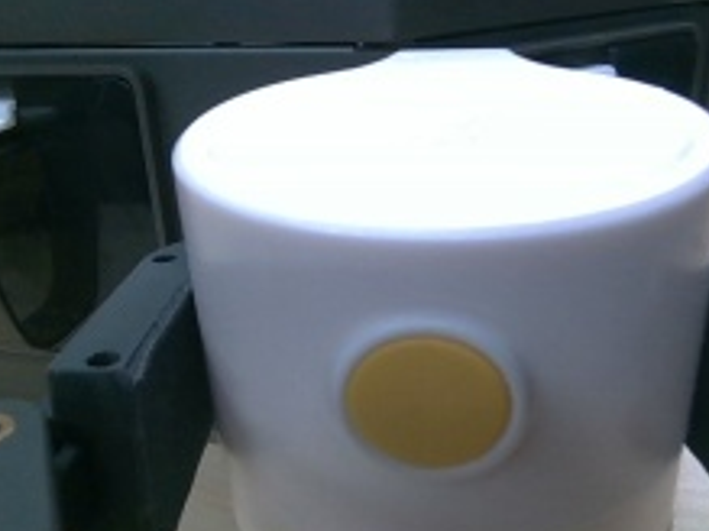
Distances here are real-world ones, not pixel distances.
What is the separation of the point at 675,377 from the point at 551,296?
0.90 inches

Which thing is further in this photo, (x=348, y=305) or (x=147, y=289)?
(x=147, y=289)

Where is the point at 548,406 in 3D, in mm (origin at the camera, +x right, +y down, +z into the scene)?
(18, 13, 65)

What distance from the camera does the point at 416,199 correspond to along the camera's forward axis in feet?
0.201

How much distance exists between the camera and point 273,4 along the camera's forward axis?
0.161 meters

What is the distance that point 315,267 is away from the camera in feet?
0.203

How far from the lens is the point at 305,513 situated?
2.98 inches

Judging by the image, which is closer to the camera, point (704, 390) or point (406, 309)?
point (406, 309)

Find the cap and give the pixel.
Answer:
(451, 254)

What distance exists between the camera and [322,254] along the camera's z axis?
61 millimetres

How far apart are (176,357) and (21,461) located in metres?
0.021

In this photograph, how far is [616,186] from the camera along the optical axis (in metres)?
0.062

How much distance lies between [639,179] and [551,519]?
3.5 cm

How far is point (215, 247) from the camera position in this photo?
70 mm

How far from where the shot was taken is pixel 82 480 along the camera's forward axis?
7.1 centimetres

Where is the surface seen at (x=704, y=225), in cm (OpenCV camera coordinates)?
(3.4, -0.4, 6.7)

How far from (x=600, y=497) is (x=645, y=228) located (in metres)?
0.029
